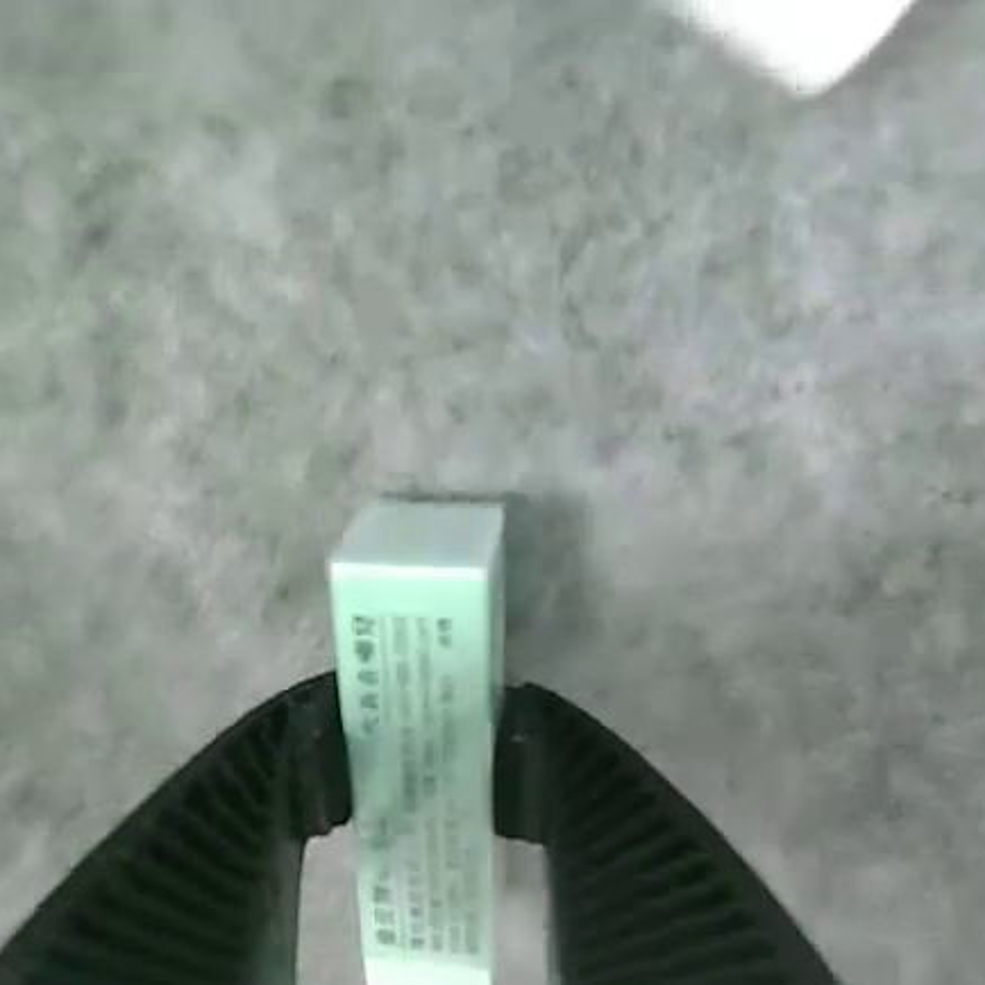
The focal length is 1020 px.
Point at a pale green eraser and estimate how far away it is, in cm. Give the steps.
Location: (418, 784)
Endpoints: (348, 754), (493, 754)
Span in the image = 493 - 348 = 145 px
True span ~ 1.6 cm
Distance from the camera = focal length * true span / span in the image = 1020 * 1.6 / 145 = 11.3 cm
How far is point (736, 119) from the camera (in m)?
0.096
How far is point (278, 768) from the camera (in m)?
0.107
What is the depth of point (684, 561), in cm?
11.6
